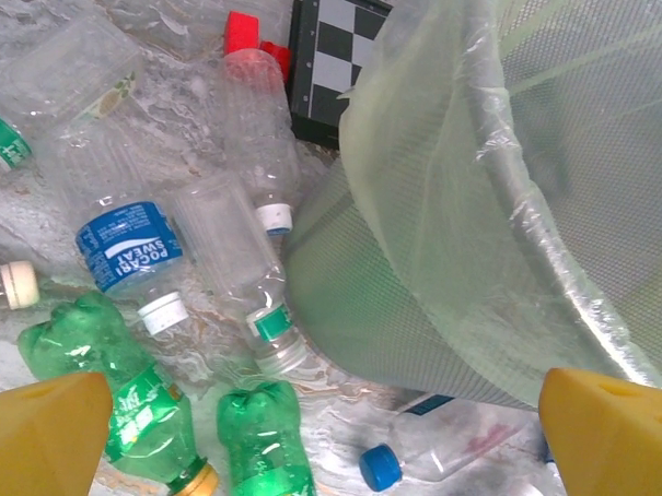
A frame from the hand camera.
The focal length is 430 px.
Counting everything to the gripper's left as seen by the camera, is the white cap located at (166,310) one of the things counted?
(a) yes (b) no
(a)
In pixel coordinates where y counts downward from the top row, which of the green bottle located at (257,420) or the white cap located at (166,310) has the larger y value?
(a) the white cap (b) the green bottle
(b)
